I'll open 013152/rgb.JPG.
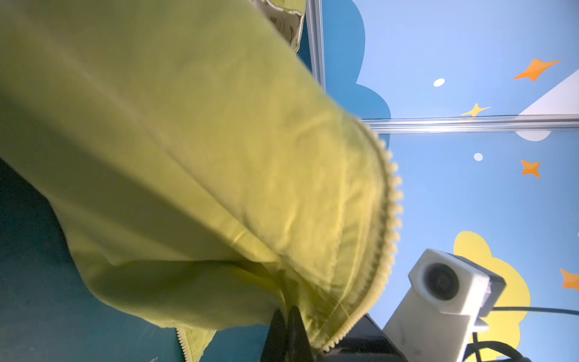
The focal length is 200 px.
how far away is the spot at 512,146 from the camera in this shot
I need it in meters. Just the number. 0.621
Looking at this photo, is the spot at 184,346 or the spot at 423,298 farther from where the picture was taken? spot at 184,346
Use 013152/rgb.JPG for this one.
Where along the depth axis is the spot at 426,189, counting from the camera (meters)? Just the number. 0.653
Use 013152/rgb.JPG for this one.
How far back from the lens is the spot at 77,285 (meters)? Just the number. 0.121
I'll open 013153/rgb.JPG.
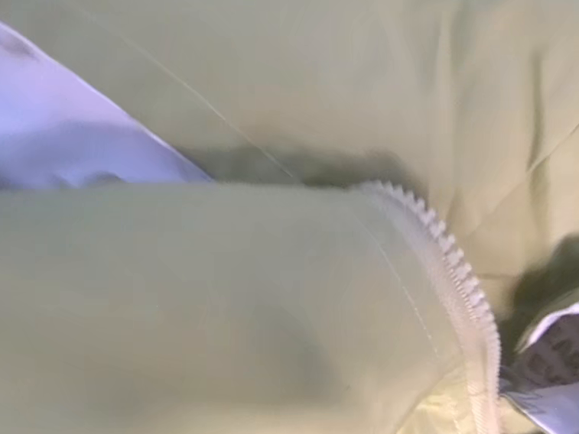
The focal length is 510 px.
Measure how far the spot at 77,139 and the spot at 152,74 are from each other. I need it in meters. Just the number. 0.023
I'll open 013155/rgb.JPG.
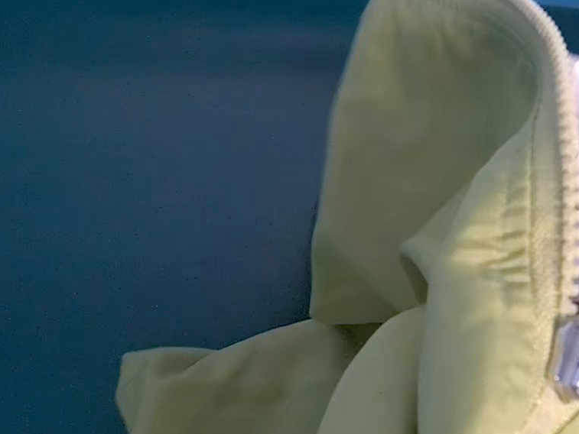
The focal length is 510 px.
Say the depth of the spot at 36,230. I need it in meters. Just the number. 0.377
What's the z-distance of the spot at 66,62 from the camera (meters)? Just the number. 0.443
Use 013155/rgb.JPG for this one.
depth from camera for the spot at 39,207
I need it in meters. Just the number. 0.385
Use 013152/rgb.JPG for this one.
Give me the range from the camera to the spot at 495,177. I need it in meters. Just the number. 0.615
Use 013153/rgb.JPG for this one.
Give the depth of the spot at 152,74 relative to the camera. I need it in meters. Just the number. 0.136
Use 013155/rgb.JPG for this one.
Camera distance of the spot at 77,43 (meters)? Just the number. 0.452
